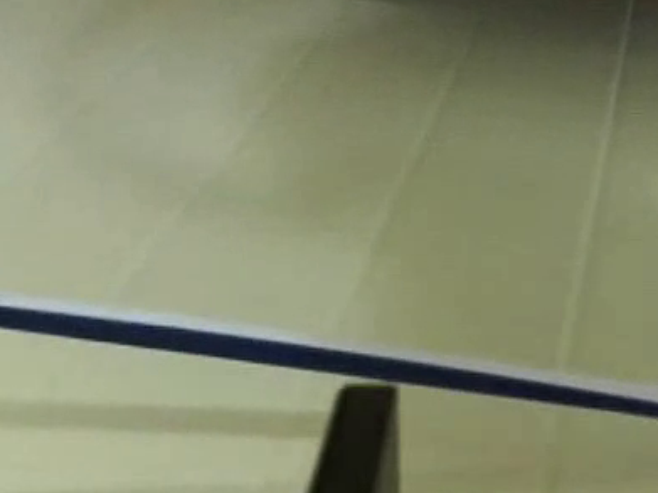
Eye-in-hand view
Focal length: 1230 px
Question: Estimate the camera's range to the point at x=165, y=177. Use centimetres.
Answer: 55.9

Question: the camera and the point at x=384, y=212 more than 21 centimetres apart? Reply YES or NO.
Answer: YES

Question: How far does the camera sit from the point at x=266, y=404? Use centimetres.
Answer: 40.9

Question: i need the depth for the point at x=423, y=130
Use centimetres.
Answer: 58.6

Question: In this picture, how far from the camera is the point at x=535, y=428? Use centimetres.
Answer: 38.7

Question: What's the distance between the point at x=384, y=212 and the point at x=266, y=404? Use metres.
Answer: 0.136

